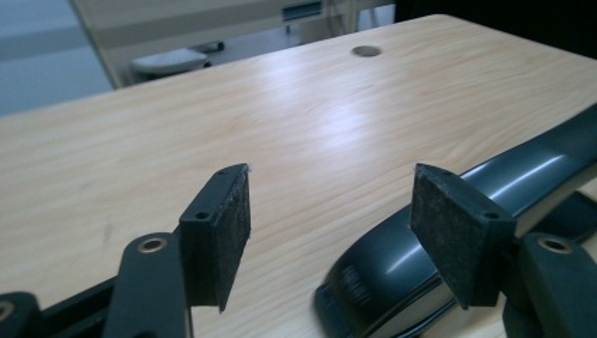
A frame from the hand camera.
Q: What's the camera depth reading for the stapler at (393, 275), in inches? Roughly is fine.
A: about 6 inches
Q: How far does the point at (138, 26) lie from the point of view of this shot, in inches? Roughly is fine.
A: about 48 inches
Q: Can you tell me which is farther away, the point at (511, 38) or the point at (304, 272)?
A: the point at (511, 38)
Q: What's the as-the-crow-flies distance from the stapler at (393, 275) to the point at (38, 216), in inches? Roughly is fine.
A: about 12 inches
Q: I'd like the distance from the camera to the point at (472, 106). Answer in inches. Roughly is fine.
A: about 14 inches
